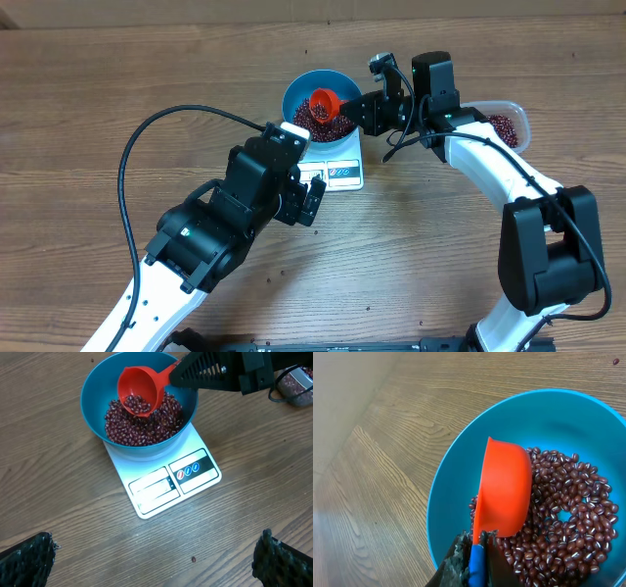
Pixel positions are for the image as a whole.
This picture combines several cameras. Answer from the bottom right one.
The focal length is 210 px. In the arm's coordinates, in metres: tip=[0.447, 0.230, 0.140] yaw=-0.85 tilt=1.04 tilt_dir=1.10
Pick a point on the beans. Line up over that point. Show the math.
Beans: at (579, 527)
Spot straight below the gripper: (544, 562)
Error right in the picture ≈ 0.027 m
Error up in the picture ≈ 0.025 m
Picture right, in the arm's axes = (cos(yaw), sin(yaw)) = (cos(-0.85), sin(-0.85)) = (0.660, -0.751)
Picture up, in the arm's axes = (-sin(yaw), cos(yaw)) = (0.751, 0.660)
Move = error right · picture right + error up · picture up = 0.027 · (0.660, -0.751) + 0.025 · (0.751, 0.660) = (0.037, -0.004) m
Goal = tip + move = (0.447, 0.230) + (0.037, -0.004) = (0.484, 0.226) m
Distance to move = √(0.037² + (-0.004)²) = 0.037 m
Lined up to begin with (within 0.02 m)? 0.037 ≥ 0.02, so no
